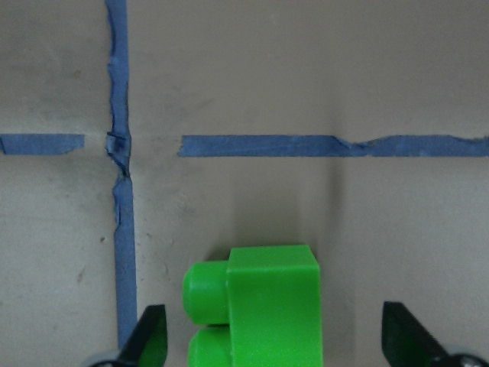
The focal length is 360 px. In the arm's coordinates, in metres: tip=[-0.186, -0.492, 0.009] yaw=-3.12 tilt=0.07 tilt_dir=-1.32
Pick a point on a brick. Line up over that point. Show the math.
Brick: pixel (263, 306)
Spot straight below the gripper: (272, 311)
Gap right in the image: about -0.004 m
Gap up in the image: about 0.008 m
Image right, in the arm's axes = (cos(yaw), sin(yaw)) = (cos(-3.12), sin(-3.12)) = (-1.000, -0.022)
Image up, in the arm's axes = (-sin(yaw), cos(yaw)) = (0.022, -1.000)
Move = gap right * image right + gap up * image up = -0.004 * (-1.000, -0.022) + 0.008 * (0.022, -1.000) = (0.004, -0.008) m
Target = tip + move = (-0.186, -0.492) + (0.004, -0.008) = (-0.182, -0.500) m
Length of the move = sqrt(0.004^2 + (-0.008)^2) = 0.009 m
Lined up before moving (within 0.02 m)? 0.009 < 0.02, so yes
